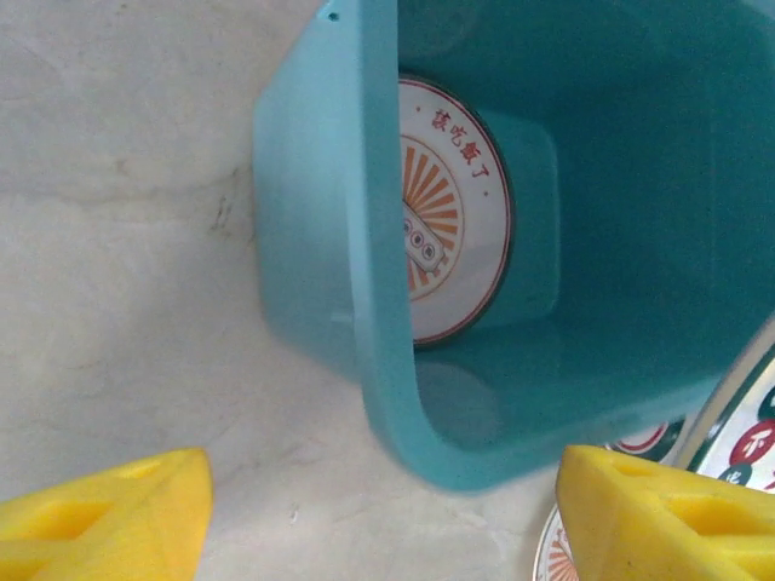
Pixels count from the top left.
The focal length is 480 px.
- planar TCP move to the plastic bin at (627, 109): Right: 19.7cm and up: 3.9cm.
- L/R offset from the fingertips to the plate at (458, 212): Right: 5.5cm.
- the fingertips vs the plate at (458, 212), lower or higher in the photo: Lower.
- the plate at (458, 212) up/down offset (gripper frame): Down: 2.5cm.
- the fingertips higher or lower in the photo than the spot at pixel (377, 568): Higher.
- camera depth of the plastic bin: 37.5cm.
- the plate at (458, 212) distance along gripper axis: 26.1cm.
